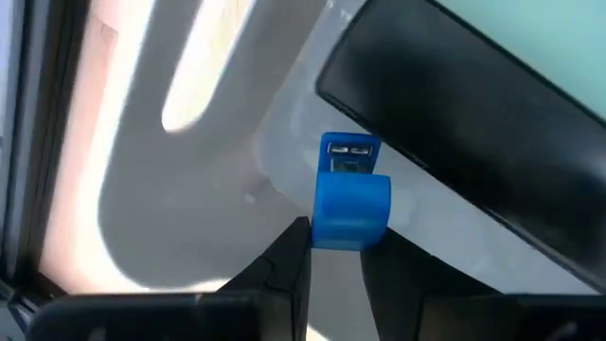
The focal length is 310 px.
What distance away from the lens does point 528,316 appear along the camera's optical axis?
0.04 meters

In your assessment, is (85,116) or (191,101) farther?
(85,116)

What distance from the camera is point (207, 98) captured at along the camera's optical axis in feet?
0.48

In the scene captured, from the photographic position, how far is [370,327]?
0.17m

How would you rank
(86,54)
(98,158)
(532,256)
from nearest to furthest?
1. (532,256)
2. (86,54)
3. (98,158)

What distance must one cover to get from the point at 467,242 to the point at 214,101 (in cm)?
13.3

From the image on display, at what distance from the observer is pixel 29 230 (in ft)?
0.73

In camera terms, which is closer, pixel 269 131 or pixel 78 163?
pixel 269 131

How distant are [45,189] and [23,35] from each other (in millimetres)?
104

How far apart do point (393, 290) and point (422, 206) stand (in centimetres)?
7.0

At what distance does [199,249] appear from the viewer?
187mm

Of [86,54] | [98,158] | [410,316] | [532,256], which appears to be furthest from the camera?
[98,158]

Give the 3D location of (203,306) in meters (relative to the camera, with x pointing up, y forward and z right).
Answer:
(-0.016, 0.036, -0.012)

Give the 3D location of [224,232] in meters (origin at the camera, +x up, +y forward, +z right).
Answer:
(-0.034, 0.176, -0.046)

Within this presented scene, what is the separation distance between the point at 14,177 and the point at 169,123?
12.5 centimetres

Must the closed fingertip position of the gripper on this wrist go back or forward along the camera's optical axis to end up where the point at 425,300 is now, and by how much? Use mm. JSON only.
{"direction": "back", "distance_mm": 51}

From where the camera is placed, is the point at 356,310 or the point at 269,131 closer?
the point at 269,131

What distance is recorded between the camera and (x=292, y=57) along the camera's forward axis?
0.12m

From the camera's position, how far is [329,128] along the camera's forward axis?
0.13m

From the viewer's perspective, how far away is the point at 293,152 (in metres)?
0.14

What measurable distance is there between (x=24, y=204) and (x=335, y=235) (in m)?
0.23

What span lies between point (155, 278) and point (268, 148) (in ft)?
0.44

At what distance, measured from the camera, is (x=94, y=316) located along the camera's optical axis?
3.6 centimetres

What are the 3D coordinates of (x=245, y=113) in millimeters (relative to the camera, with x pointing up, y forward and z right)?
(28, 142, -28)

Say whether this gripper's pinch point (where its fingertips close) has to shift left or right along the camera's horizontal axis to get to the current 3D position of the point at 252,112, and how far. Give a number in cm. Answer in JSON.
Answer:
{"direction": "left", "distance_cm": 3.4}

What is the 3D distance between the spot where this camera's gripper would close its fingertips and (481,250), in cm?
7.5

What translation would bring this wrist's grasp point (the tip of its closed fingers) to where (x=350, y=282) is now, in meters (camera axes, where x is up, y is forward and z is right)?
(-0.038, 0.051, 0.014)
